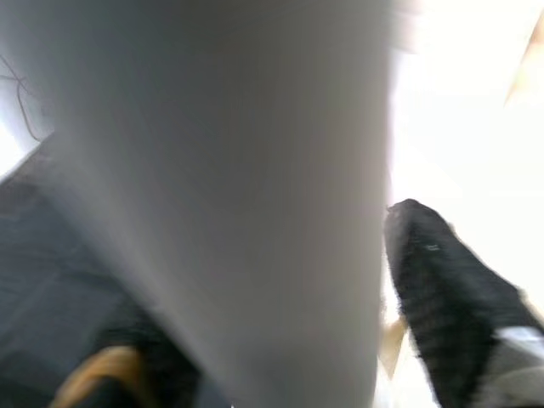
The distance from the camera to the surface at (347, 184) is 6.1 cm.
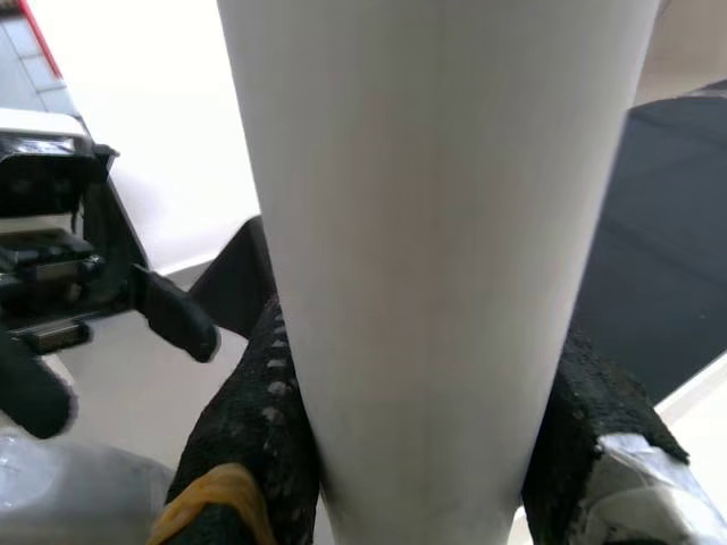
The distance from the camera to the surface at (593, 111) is 4.6 cm.
